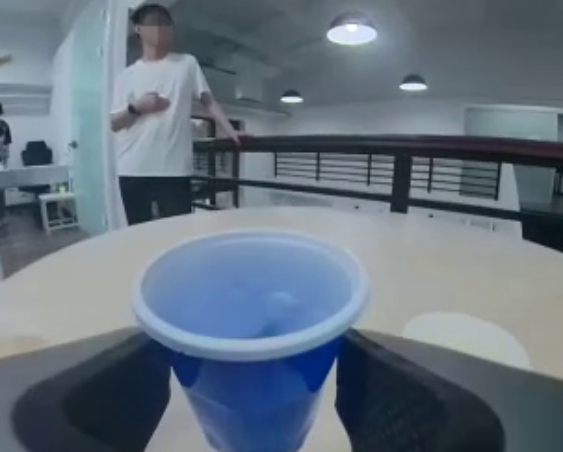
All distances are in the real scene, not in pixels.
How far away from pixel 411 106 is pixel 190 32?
435.3 centimetres

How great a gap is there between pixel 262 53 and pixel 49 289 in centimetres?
555.5

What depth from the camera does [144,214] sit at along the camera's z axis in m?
1.438

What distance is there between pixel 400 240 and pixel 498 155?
51.1 cm

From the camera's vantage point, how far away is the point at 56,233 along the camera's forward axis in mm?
2633

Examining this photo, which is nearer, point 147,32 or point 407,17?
point 147,32

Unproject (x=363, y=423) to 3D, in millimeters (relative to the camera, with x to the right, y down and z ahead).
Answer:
(26, 62, 79)

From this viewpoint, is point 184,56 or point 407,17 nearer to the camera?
point 184,56

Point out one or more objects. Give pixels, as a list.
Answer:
- blue cup (249,335)

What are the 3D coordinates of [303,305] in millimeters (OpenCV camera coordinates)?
(8, 30, 105)

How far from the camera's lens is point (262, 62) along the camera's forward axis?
4981 mm

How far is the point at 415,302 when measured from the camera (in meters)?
0.353

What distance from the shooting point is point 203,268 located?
0.104m

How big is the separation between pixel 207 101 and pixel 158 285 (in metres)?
1.553

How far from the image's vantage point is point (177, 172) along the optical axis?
54.87 inches

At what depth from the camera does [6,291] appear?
0.280 metres

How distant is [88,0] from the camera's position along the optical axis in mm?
1686

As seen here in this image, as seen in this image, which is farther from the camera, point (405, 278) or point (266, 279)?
point (405, 278)
